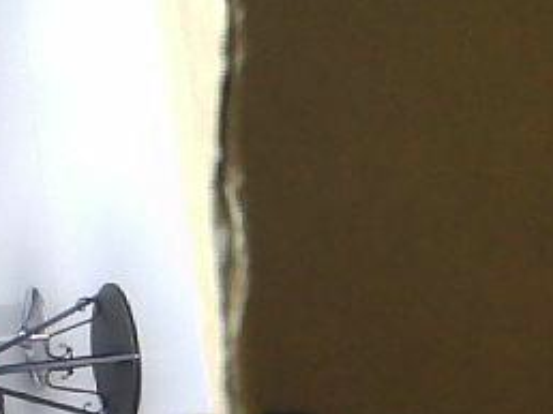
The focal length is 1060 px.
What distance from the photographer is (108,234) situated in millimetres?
3722

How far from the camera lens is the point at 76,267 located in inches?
158.81

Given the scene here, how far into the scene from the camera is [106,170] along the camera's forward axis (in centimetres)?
370.3

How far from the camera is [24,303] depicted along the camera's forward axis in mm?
4633

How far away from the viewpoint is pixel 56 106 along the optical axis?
4.11 m

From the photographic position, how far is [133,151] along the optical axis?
347.6cm
